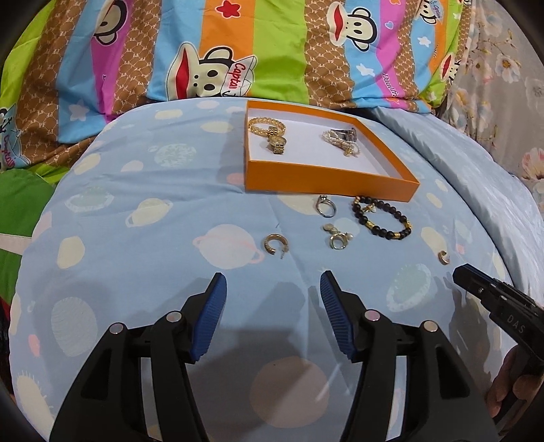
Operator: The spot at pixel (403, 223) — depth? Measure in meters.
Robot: 0.201 meters
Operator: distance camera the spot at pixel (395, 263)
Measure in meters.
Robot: 0.163 meters
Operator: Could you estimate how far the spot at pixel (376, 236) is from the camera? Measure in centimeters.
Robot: 18.3 centimeters
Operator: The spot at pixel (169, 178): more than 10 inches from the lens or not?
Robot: no
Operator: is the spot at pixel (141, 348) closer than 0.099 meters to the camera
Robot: yes
